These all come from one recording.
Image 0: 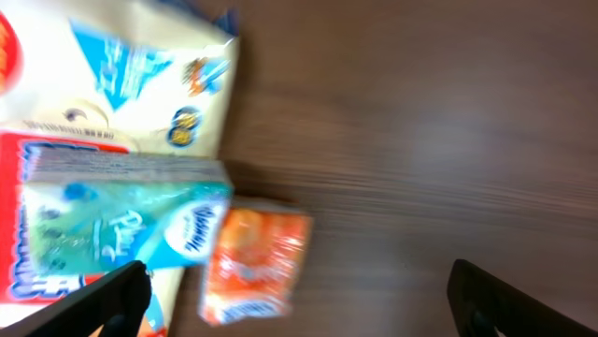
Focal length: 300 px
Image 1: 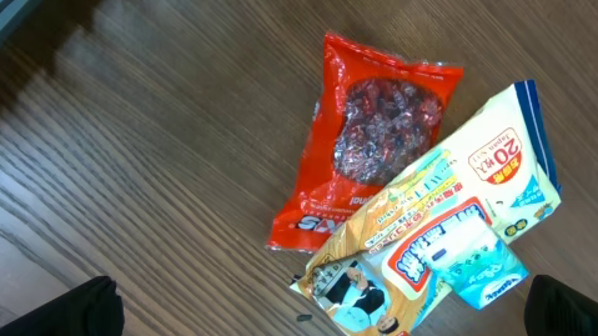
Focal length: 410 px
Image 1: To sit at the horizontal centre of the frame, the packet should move left.
